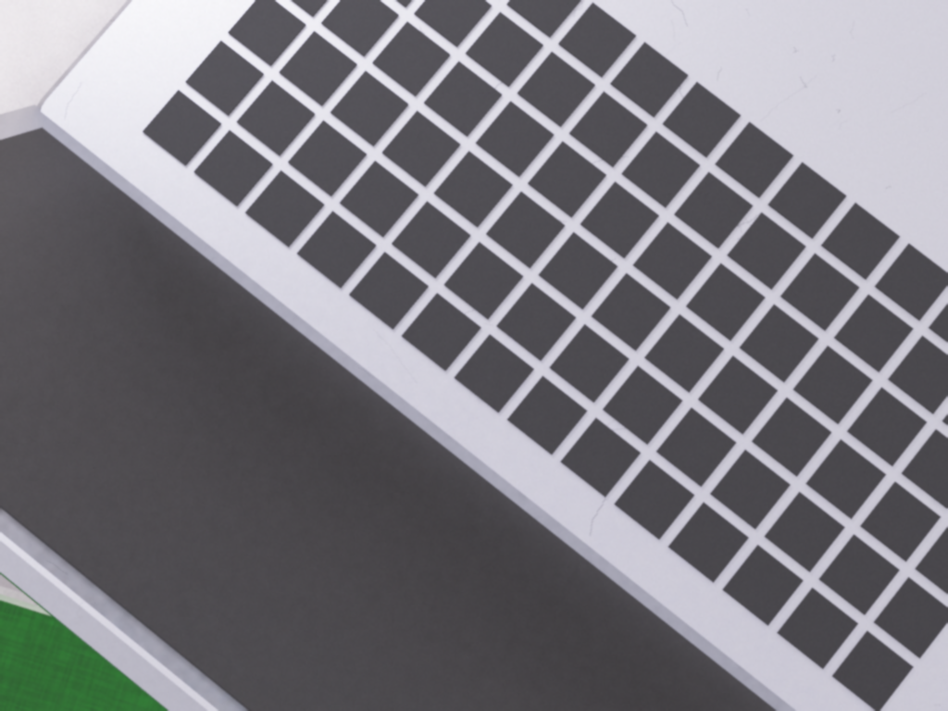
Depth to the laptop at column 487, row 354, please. 30.1 inches
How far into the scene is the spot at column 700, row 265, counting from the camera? 30.3 inches
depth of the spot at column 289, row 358 29.1 inches
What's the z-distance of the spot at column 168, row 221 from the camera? 30.3 inches
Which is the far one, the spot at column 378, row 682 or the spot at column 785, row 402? The spot at column 785, row 402
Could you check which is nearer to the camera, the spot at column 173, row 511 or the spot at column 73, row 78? The spot at column 173, row 511
